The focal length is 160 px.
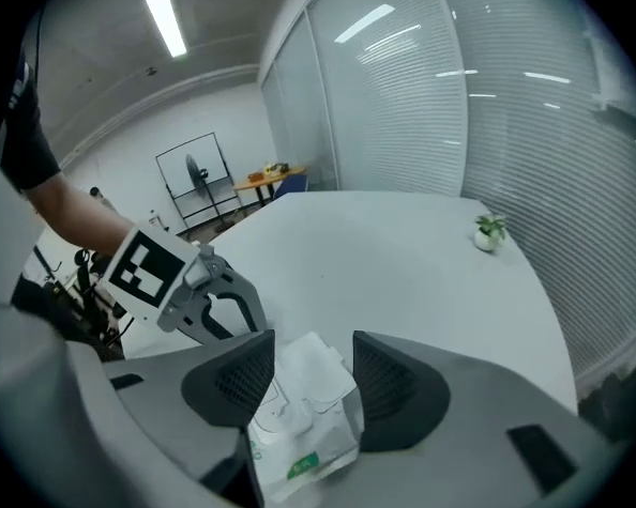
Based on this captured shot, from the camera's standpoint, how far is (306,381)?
0.165 metres

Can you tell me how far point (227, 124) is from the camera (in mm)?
2576

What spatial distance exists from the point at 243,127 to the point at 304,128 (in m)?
2.079

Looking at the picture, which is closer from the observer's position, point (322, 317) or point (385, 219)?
point (322, 317)

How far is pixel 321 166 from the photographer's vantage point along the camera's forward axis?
176.7 centimetres

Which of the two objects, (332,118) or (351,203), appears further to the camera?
(332,118)

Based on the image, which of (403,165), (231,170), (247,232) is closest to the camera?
(247,232)

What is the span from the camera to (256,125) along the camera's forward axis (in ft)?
9.234

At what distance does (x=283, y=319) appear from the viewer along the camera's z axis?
255mm

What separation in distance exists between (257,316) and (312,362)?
0.303 ft

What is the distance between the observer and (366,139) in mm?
1015

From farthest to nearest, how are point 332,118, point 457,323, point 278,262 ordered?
point 332,118, point 278,262, point 457,323

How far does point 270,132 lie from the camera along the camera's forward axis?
2.980 m

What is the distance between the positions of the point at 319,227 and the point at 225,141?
3733mm

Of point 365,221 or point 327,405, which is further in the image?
point 365,221

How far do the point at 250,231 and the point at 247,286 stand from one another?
0.455 m

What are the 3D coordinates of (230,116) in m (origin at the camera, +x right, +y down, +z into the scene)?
(-1.795, -2.886, 2.518)

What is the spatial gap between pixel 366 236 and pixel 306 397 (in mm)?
366

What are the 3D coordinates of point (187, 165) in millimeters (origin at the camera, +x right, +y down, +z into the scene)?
(-2515, -1741, 2406)

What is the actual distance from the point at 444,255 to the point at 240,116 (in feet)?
13.636

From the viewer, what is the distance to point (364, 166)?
1.169 metres

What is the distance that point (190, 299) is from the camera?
13.8cm

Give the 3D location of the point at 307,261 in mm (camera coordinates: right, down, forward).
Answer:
(-23, 17, 373)
